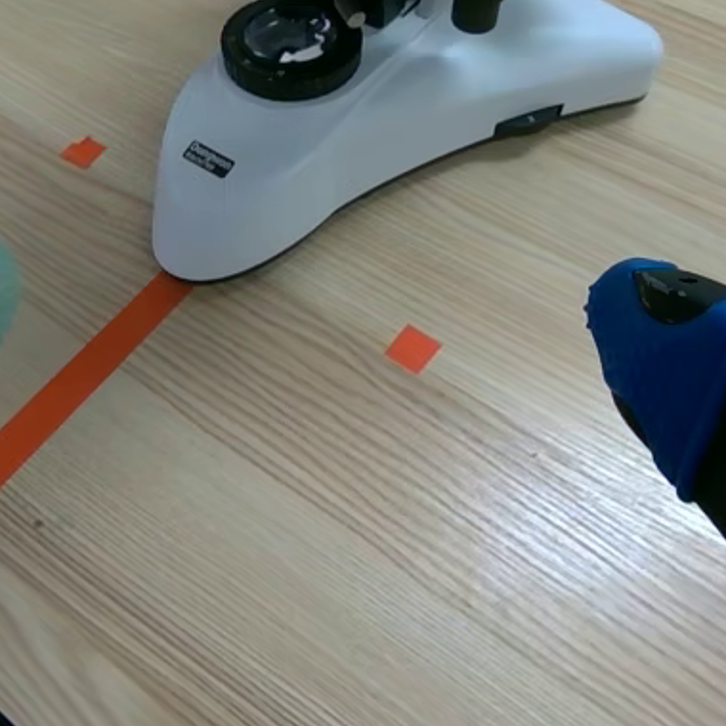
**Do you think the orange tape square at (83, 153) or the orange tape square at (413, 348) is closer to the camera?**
orange tape square at (413, 348)

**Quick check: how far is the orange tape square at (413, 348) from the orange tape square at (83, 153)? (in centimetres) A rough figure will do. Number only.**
21

